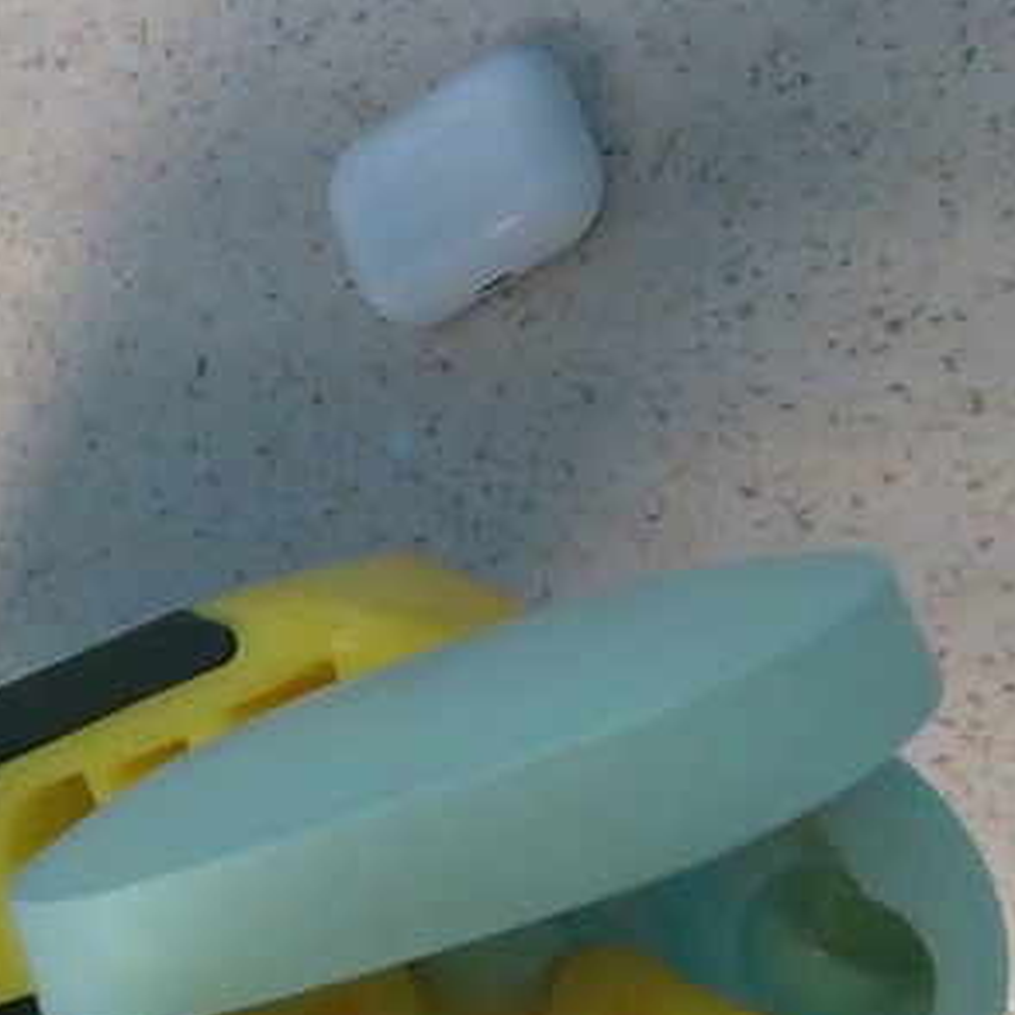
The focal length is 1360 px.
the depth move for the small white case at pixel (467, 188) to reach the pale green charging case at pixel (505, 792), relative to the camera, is closer
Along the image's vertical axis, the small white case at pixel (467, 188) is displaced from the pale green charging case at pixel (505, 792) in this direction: up.
